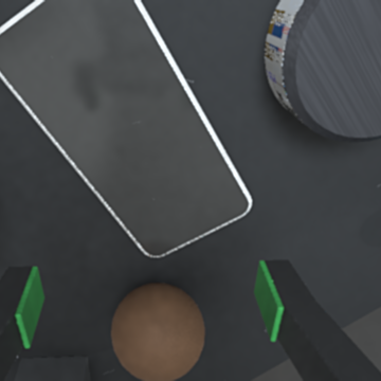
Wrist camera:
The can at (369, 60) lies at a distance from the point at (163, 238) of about 5.6 in.
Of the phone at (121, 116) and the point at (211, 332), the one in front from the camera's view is the phone at (121, 116).
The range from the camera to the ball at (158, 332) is 8.4 in.
